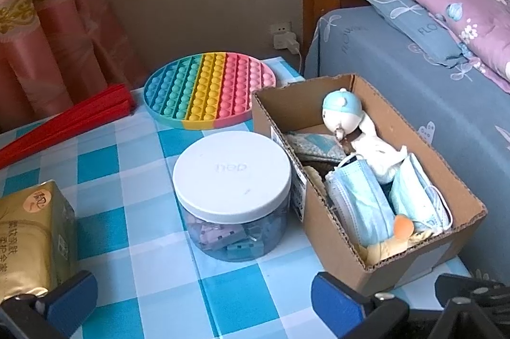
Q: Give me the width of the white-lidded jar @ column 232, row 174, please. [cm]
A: 9.0cm
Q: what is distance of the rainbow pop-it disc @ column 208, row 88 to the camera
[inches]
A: 19.4in
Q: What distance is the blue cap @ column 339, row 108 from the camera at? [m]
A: 0.352m
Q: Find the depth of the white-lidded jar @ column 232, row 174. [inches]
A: 11.3in
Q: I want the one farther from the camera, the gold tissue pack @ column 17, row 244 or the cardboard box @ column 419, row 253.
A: the gold tissue pack
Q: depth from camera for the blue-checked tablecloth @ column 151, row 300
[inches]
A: 11.6in
